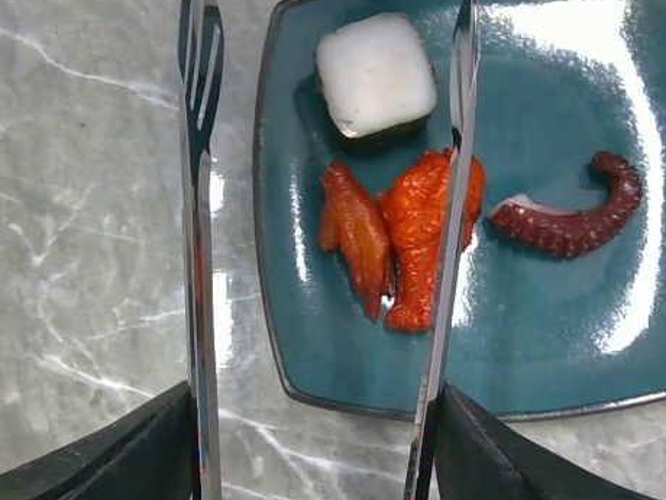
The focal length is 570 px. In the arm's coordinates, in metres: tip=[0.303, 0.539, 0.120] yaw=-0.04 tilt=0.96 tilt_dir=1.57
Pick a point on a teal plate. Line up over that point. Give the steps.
Teal plate: at (585, 328)
Where the gripper would land: (336, 388)
Offset right in the image ≈ 0.099 m
Offset up in the image ≈ 0.023 m
Image right, in the arm's axes = (cos(yaw), sin(yaw)) = (cos(-0.04), sin(-0.04)) = (0.999, -0.040)
Image up, in the arm's axes = (-sin(yaw), cos(yaw)) = (0.040, 0.999)
Move = offset right · image right + offset up · image up = 0.099 · (0.999, -0.040) + 0.023 · (0.040, 0.999) = (0.100, 0.019) m
New position = tip + move = (0.303, 0.539) + (0.100, 0.019) = (0.403, 0.558) m
Length of the move = √(0.100² + 0.019²) = 0.102 m
Already lined up (within 0.02 m)? 0.102 ≥ 0.02, so no
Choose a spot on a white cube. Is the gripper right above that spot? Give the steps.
White cube: at (369, 73)
Where the gripper would land: (336, 388)
Offset right in the image ≈ 0.014 m
Offset up in the image ≈ 0.118 m
Image right, in the arm's axes = (cos(yaw), sin(yaw)) = (cos(-0.04), sin(-0.04)) = (0.999, -0.040)
Image up, in the arm's axes = (-sin(yaw), cos(yaw)) = (0.040, 0.999)
Move = offset right · image right + offset up · image up = 0.014 · (0.999, -0.040) + 0.118 · (0.040, 0.999) = (0.019, 0.117) m
New position = tip + move = (0.303, 0.539) + (0.019, 0.117) = (0.322, 0.656) m
Length of the move = √(0.019² + 0.117²) = 0.119 m
Lined up (within 0.02 m)? 0.119 ≥ 0.02, so no
